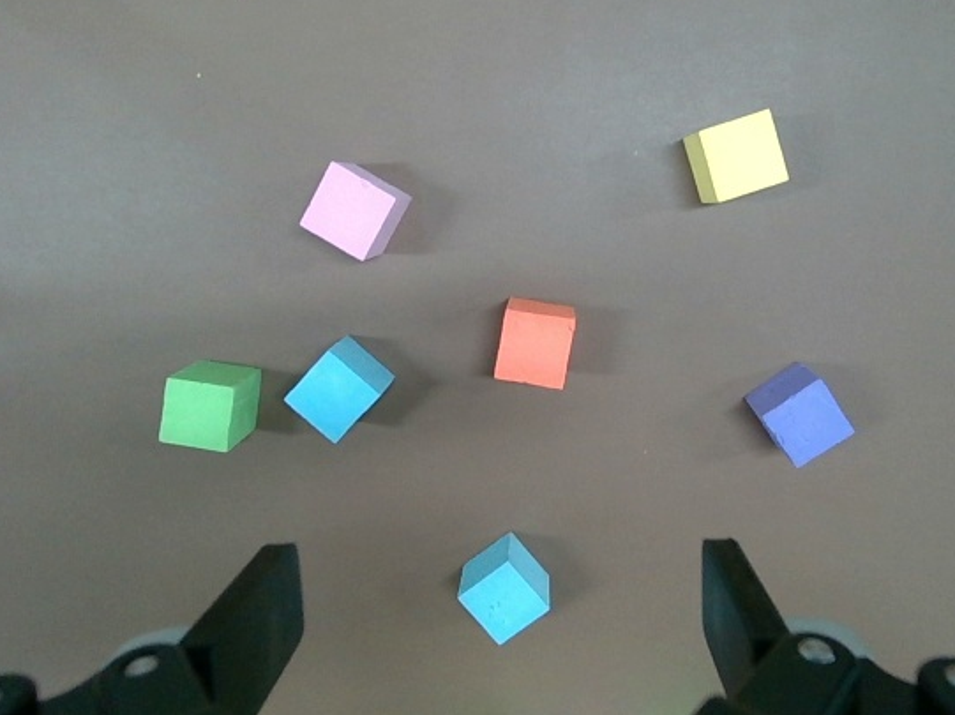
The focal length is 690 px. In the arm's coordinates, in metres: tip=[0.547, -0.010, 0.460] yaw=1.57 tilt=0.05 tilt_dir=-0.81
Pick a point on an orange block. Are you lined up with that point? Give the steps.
Orange block: pixel (537, 332)
Spot straight below the gripper: (548, 290)
Gap right in the picture ≈ -0.008 m
Gap up in the picture ≈ -0.027 m
Picture right, in the arm's axes = (cos(yaw), sin(yaw)) = (cos(1.57), sin(1.57)) = (0.001, 1.000)
Picture up, in the arm's axes = (-sin(yaw), cos(yaw)) = (-1.000, 0.001)
Move = gap right · picture right + gap up · picture up = -0.008 · (0.001, 1.000) + (-0.027) · (-1.000, 0.001) = (0.027, -0.008) m
New position = tip + move = (0.547, -0.010) + (0.027, -0.008) = (0.574, -0.018) m
Length of the move = √(0.027² + (-0.008)²) = 0.028 m
Lined up (within 0.02 m)? 0.028 ≥ 0.02, so no
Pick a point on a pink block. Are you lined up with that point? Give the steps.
Pink block: pixel (357, 209)
Spot straight below the gripper: (548, 290)
Gap right in the picture ≈ -0.151 m
Gap up in the picture ≈ 0.077 m
Picture right, in the arm's axes = (cos(yaw), sin(yaw)) = (cos(1.57), sin(1.57)) = (0.001, 1.000)
Picture up, in the arm's axes = (-sin(yaw), cos(yaw)) = (-1.000, 0.001)
Move = gap right · picture right + gap up · picture up = -0.151 · (0.001, 1.000) + 0.077 · (-1.000, 0.001) = (-0.077, -0.151) m
New position = tip + move = (0.547, -0.010) + (-0.077, -0.151) = (0.470, -0.161) m
Length of the move = √((-0.077)² + (-0.151)²) = 0.169 m
Lined up (within 0.02 m)? 0.169 ≥ 0.02, so no
